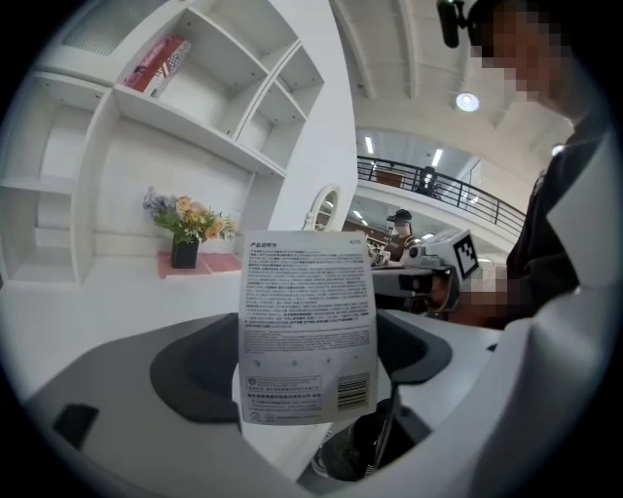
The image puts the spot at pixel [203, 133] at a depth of 0.350 meters.
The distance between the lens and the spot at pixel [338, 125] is 1.266 meters.
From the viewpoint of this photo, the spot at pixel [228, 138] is 0.383 meters away.
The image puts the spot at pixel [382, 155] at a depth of 4.964 meters.
